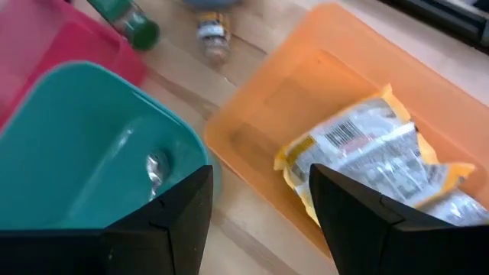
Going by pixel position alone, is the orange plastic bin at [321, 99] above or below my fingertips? above
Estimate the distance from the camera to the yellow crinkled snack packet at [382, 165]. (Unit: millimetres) 216 millimeters
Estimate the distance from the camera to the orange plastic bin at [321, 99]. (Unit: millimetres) 294 millimeters
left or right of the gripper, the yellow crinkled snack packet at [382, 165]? right
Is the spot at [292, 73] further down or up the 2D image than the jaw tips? up
